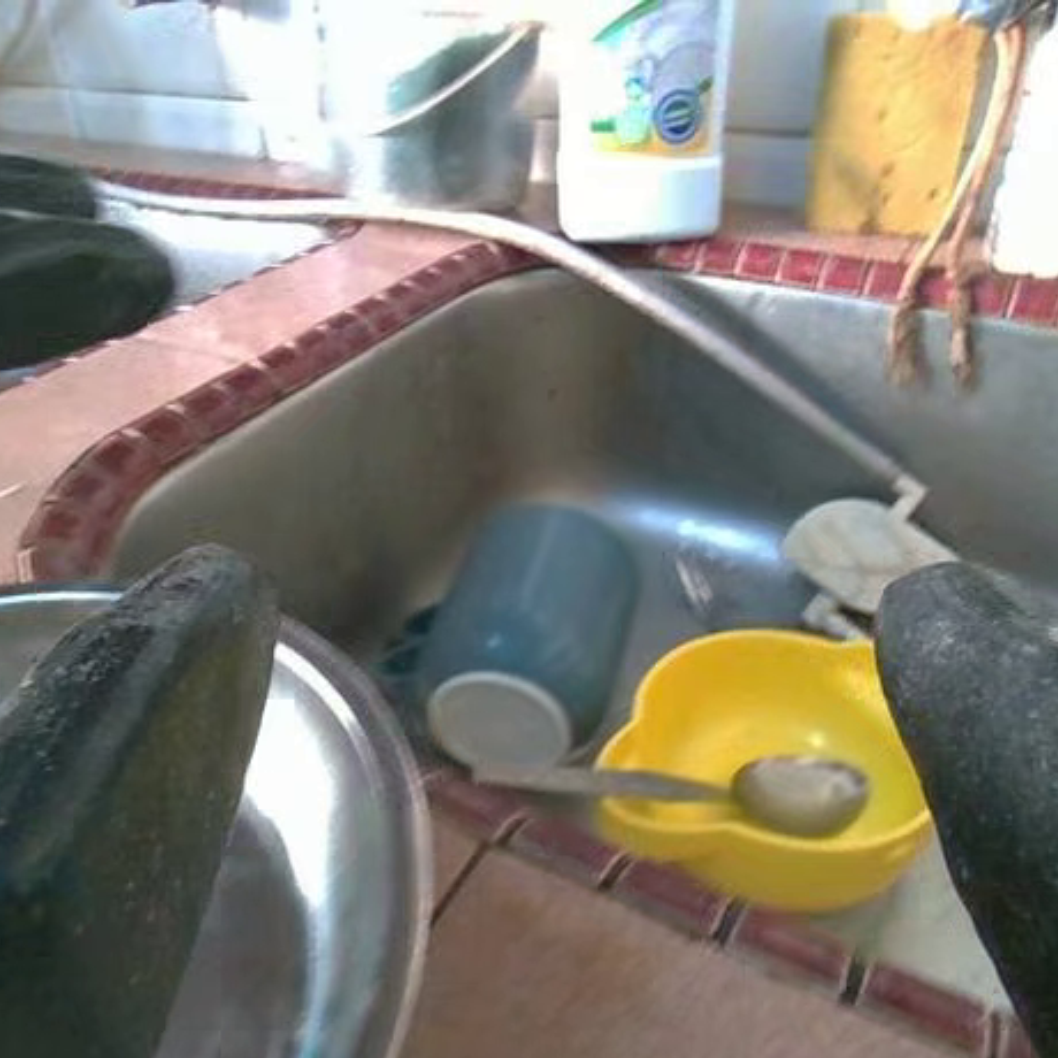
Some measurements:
the blue cup @ (x=523, y=654) width, estimated: 0.08 m
greater camera distance (the steel bowl @ (x=297, y=987), the yellow bowl @ (x=732, y=700)): The yellow bowl
